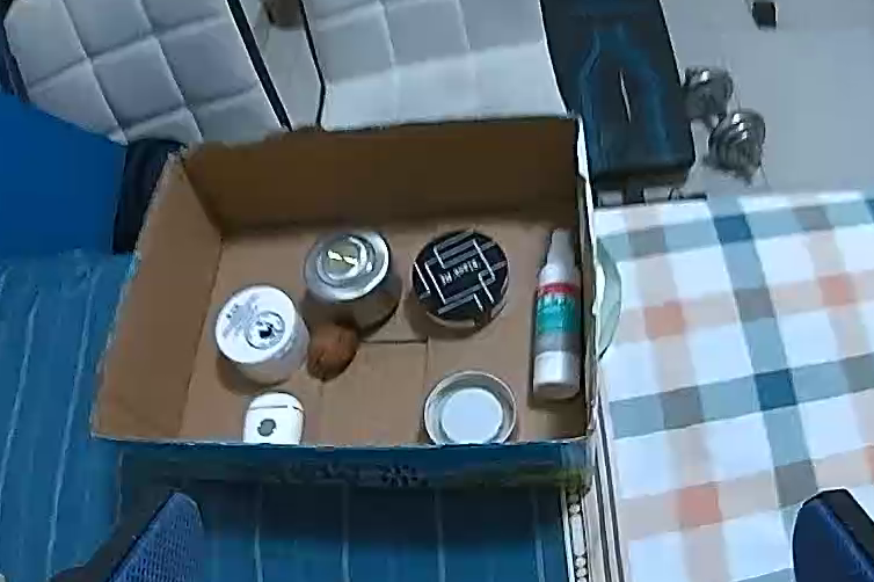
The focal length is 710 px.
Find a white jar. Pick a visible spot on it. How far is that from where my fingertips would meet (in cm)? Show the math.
Where the fingertips would meet: at (498, 483), depth ≈ 12.9 cm
White jar: at (261, 334), depth ≈ 49.8 cm
Forward = object depth - fingertip depth = 49.8 - 12.9 = 36.9 cm
Right of the fingertips ≈ -16.9 cm
Down from the fingertips ≈ -0.2 cm
Straight-line distance = √(forward² + right² + down²) = √(36.9² + (-16.9)² + (-0.2)²) = 40.6 cm
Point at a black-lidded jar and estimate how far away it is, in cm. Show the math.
Location: (461, 276)
Opposite edges: (460, 231), (460, 334)
Apparent size = 334 - 231 = 103 px
Real size ≈ 7.6 cm
Distance = focal length × real size / apparent size = 710 × 7.6 / 103 = 52.4 cm
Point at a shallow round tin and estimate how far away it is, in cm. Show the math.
Location: (470, 409)
Opposite edges: (423, 409), (515, 406)
Apparent size = √((515 - 423)² + (409 - 406)²) = 92 px
Real size ≈ 6.1 cm
Distance = focal length × real size / apparent size = 710 × 6.1 / 92 = 47.1 cm
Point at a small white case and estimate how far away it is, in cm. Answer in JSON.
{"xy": [272, 421], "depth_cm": 47.5}
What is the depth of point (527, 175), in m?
0.539
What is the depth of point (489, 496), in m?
0.456
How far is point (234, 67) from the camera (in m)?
0.962
